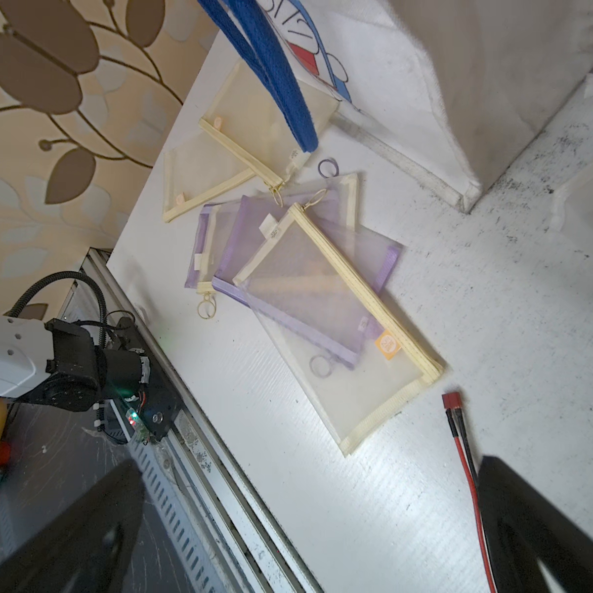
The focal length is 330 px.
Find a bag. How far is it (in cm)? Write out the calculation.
Position in the image: (300, 278)
Opposite edges: (276, 225), (395, 413)
Size in pixels = sqrt((395 - 276)^2 + (413 - 225)^2) = 222 px
Real size ≈ 23.3 cm
Distance = focal length * real size / size in pixels = 330 * 23.3 / 222 = 34.6 cm
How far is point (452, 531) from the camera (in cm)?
25.5
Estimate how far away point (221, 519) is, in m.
0.377
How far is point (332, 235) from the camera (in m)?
0.356
